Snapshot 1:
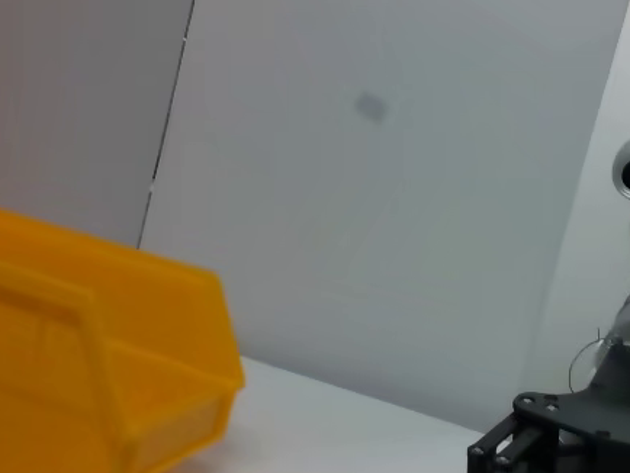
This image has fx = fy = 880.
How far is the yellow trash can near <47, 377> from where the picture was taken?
44.2 cm

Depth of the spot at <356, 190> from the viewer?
84.8 cm

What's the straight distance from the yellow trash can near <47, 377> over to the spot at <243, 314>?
44.3 cm

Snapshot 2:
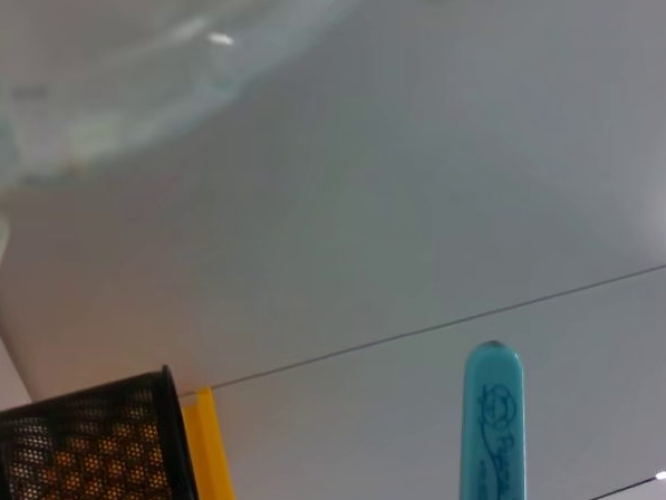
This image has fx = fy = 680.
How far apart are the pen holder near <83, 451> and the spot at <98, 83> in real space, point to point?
19.8 cm

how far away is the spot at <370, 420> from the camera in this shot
64.5 cm

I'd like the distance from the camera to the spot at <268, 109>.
42.2 cm

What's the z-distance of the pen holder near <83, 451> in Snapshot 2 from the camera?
31.7 cm

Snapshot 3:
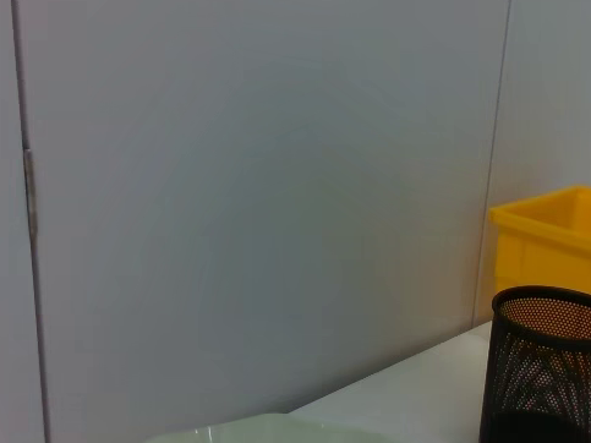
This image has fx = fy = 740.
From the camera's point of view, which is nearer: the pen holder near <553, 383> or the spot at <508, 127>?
the pen holder near <553, 383>

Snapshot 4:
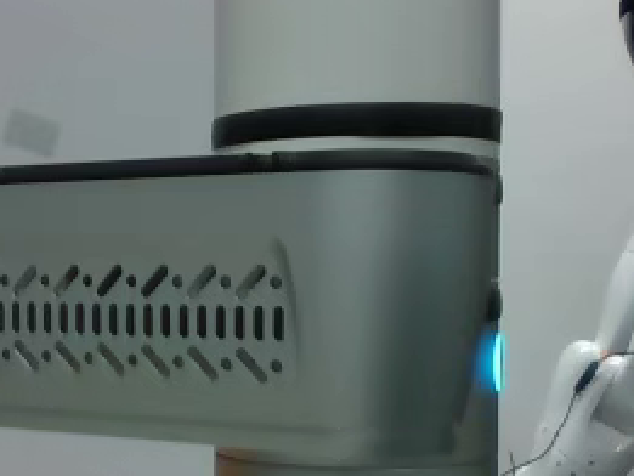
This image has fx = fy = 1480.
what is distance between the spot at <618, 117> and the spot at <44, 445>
176.9 cm

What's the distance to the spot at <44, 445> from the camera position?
82.2 cm

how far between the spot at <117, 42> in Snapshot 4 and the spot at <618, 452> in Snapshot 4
119.9 cm

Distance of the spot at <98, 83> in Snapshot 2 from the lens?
38.2 cm

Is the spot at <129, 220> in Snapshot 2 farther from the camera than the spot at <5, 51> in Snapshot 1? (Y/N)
N

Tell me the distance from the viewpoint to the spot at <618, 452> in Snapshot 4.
186.1 cm

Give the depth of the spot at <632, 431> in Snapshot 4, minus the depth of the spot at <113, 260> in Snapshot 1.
129.0 cm

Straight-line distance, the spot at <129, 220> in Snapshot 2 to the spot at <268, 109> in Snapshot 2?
11.5 cm

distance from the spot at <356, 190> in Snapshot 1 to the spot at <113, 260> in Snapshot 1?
32.9 cm

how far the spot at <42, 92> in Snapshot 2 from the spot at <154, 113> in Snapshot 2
6.0 cm

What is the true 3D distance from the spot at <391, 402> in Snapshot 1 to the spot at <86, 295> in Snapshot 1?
47.3 cm

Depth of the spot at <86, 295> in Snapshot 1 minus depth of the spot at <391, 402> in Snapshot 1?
-41.7 cm

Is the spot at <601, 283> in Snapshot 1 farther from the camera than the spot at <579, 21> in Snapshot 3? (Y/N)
Y

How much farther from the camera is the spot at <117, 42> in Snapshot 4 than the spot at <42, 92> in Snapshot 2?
44.9 cm

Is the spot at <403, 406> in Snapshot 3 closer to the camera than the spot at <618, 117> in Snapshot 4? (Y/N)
Y

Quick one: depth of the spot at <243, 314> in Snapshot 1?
88.1 cm

